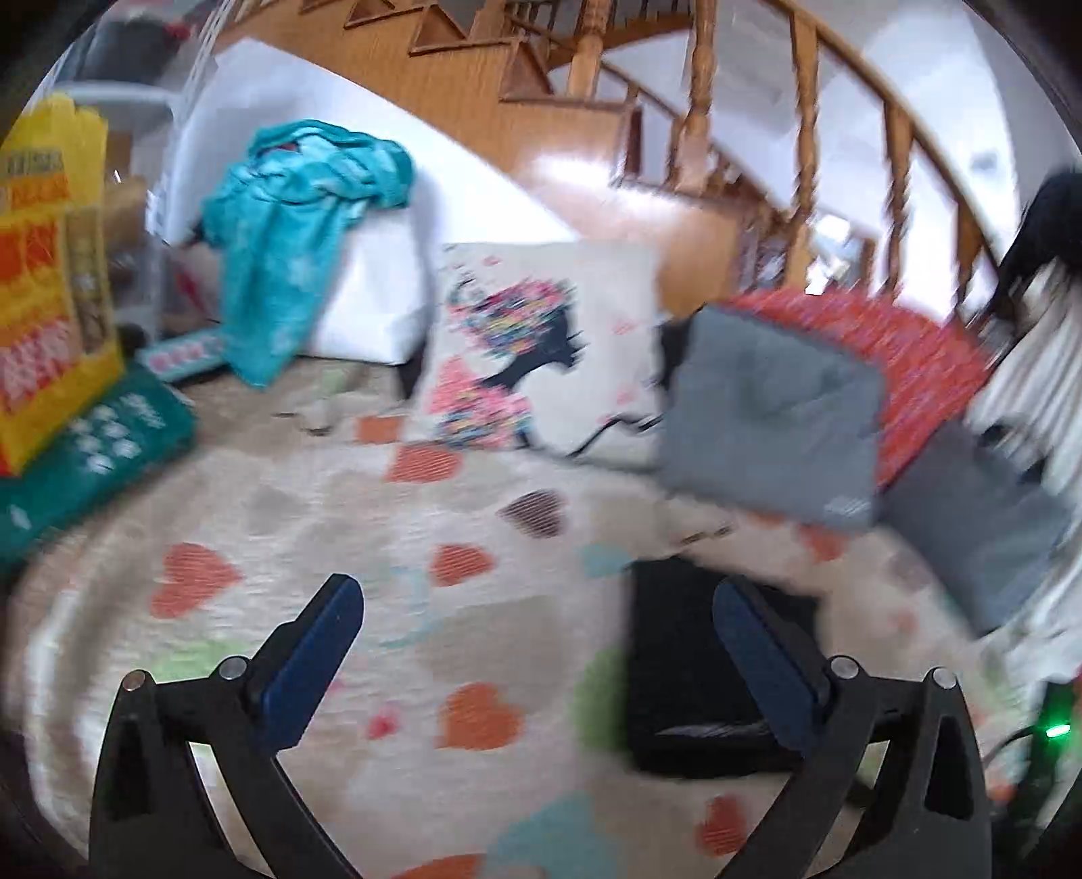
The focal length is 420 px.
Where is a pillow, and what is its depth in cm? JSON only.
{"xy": [542, 346], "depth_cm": 55.2}
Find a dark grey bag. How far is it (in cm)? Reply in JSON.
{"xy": [771, 422], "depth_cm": 53.6}
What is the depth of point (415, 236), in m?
0.666
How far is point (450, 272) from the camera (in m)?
0.622
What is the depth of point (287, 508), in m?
0.378
